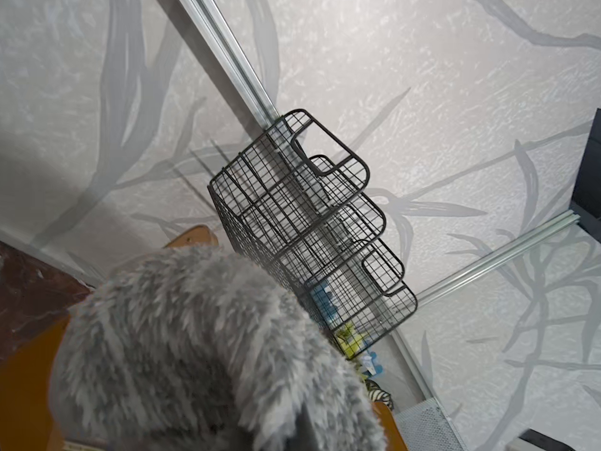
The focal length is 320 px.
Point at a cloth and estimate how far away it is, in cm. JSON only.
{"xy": [194, 344], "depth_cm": 9.0}
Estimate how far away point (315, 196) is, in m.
0.542
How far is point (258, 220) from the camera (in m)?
0.520
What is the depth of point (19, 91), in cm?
36.2
